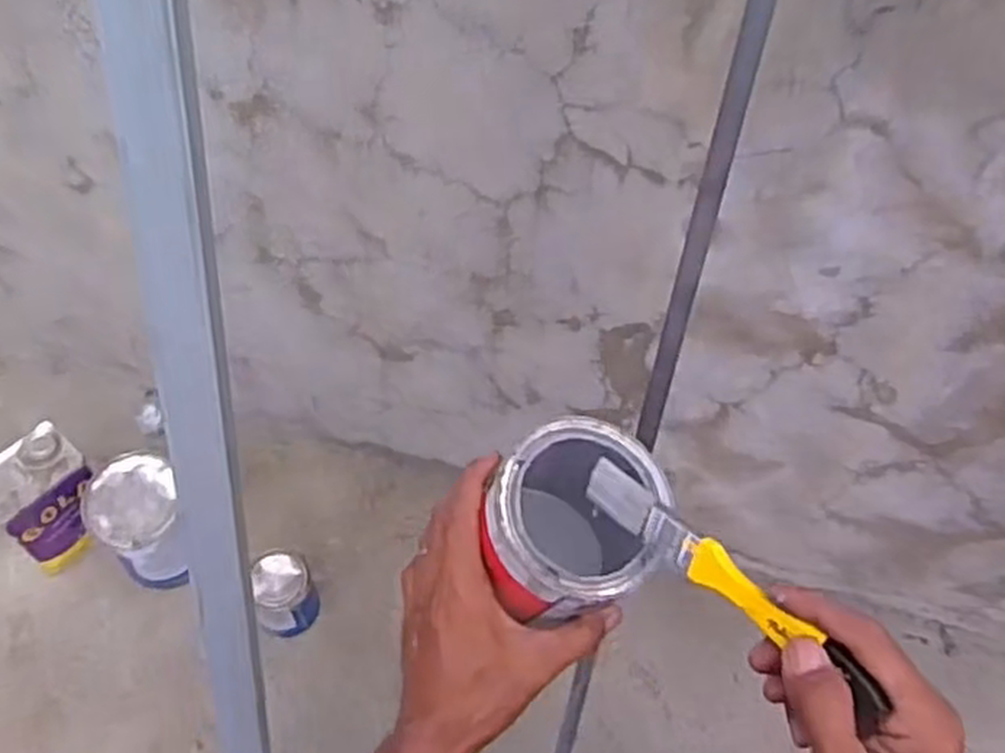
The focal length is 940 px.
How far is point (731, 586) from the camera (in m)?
0.47
